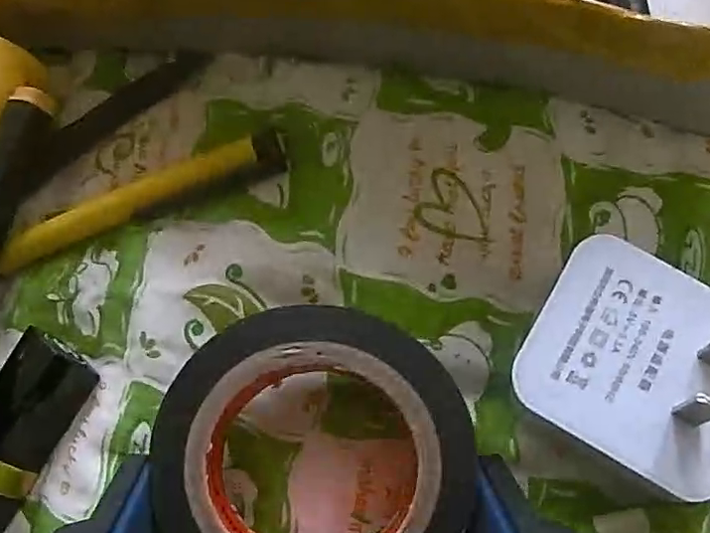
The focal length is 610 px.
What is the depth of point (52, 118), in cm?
15.7
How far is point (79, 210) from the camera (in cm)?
15.1
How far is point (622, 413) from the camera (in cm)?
10.2
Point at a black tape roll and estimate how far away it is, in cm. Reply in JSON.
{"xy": [269, 347], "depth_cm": 11.2}
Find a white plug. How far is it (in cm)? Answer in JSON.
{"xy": [639, 360], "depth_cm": 10.3}
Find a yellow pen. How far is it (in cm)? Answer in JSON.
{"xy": [247, 158], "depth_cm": 14.4}
